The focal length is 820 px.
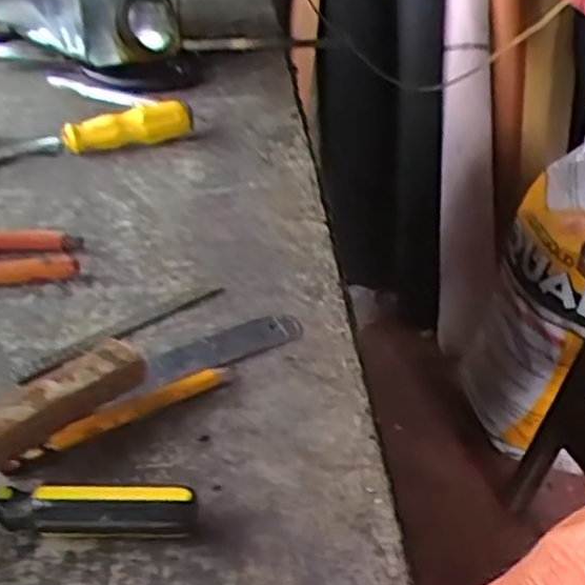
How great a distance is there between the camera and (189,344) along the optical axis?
1.528ft

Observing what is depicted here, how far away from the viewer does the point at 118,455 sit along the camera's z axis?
399 mm

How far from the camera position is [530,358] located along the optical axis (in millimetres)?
1448

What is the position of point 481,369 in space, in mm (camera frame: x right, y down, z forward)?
(374, 153, 1600)

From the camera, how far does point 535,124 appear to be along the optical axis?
189.8cm

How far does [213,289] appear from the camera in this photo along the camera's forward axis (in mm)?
515

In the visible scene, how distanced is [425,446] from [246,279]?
113.6 cm

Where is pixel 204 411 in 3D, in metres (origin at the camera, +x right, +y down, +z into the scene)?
(-0.045, 0.062, 0.424)

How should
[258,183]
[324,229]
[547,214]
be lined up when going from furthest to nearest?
1. [547,214]
2. [258,183]
3. [324,229]

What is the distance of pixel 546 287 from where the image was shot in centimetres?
133.6

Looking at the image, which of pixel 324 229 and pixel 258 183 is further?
pixel 258 183

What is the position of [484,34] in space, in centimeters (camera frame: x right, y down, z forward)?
(41.2, -55.4, 176.0)

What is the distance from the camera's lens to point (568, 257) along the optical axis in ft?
4.18

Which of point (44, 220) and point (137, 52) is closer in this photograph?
point (44, 220)

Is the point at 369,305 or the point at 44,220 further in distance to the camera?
the point at 369,305

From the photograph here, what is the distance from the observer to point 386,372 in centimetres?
177.6

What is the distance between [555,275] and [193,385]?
1007 mm

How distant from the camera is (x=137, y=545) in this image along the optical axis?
35.0 cm

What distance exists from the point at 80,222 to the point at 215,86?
0.29m

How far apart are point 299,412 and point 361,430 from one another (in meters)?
0.03

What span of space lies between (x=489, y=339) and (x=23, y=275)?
1172mm

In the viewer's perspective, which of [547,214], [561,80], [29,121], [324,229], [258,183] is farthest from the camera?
[561,80]

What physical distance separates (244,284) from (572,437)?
90.6 cm
